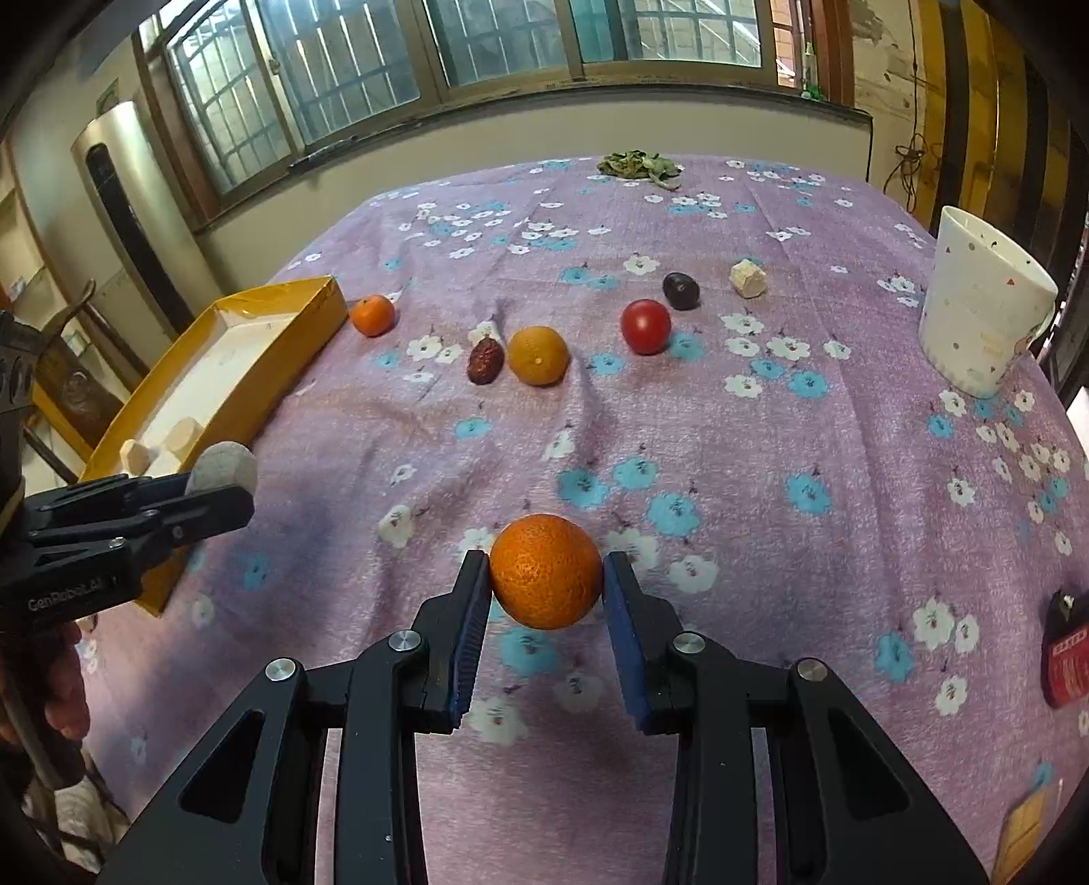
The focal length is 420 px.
Query: The orange at column 546, row 564 width?
Result: 3.1 centimetres
Query: Not the pixel distance, the real one: how far is the orange at column 546, row 564 from the yellow-rimmed tray at column 229, row 369?
Result: 40.6 centimetres
Query: distance camera the yellow-rimmed tray at column 229, row 369
Result: 33.2 centimetres
